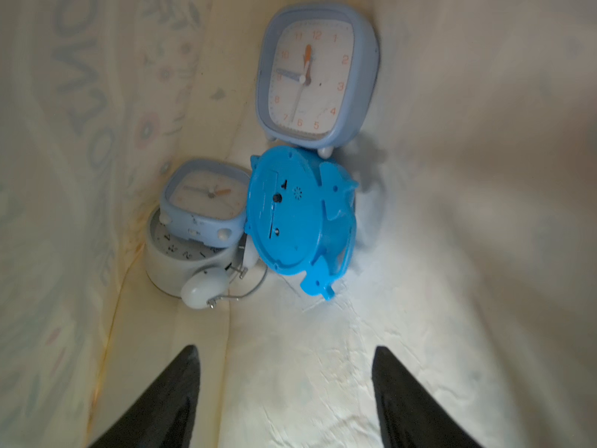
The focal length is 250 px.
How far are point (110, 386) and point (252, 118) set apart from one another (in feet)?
0.850

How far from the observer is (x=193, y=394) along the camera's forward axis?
0.089 metres

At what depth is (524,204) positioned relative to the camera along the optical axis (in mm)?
135

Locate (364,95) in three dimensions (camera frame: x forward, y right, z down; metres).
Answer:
(0.191, 0.050, -0.091)

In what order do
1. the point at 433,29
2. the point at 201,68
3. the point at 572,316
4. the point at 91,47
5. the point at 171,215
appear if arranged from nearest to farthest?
the point at 572,316 → the point at 91,47 → the point at 433,29 → the point at 201,68 → the point at 171,215

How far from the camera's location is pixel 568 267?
0.124 meters

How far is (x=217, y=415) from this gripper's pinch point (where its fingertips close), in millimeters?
200

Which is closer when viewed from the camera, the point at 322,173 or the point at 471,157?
the point at 471,157

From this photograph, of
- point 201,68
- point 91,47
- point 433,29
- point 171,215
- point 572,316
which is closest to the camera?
point 572,316

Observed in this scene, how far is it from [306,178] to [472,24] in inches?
5.14

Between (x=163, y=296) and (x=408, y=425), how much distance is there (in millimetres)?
266

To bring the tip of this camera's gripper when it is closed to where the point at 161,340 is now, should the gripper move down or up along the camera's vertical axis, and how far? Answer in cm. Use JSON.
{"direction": "down", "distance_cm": 6.0}

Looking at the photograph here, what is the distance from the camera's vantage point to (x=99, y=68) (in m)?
0.152

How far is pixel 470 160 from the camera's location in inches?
5.97

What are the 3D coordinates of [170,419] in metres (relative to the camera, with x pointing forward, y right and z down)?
(0.074, -0.038, 0.054)

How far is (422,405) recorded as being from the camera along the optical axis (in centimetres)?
6.9

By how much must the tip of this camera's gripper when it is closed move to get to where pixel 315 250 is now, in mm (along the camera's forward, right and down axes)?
(99, 17, -30)

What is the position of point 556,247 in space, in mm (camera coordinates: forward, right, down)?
(127, 123, 10)

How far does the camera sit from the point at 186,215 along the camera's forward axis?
25.0cm

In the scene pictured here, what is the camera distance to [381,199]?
0.195 metres

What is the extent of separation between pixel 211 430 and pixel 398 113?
0.296 metres

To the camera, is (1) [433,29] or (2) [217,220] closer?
(1) [433,29]

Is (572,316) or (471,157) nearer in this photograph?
(572,316)

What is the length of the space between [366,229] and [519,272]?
94 mm

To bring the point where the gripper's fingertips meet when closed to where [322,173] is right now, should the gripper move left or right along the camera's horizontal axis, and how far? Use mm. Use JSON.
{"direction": "right", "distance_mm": 22}

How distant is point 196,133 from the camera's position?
10.04 inches

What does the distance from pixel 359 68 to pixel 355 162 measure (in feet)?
0.215
